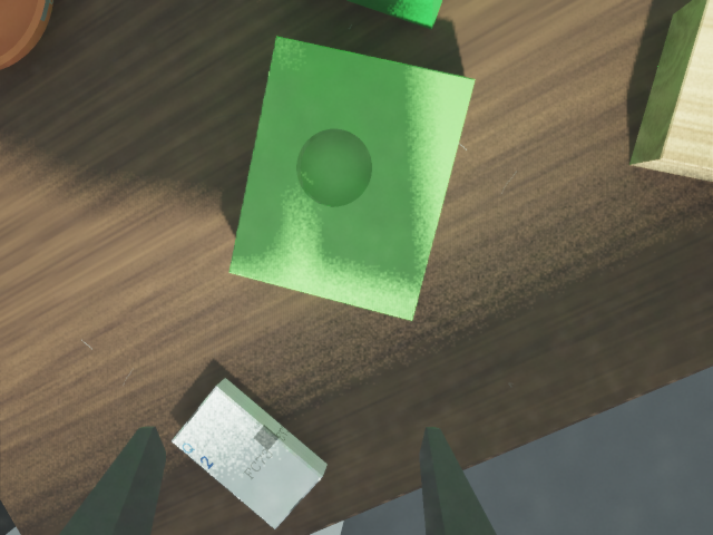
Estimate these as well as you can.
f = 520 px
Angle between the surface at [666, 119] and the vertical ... 1 deg
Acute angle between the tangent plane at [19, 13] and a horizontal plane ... 0 deg
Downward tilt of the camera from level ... 80 deg
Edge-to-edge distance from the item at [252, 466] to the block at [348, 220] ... 4.9 centimetres
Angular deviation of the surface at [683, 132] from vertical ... 90 deg
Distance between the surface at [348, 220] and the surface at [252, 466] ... 10.8 centimetres
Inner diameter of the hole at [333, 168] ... 2.6 centimetres
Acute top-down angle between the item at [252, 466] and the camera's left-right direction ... 39 deg
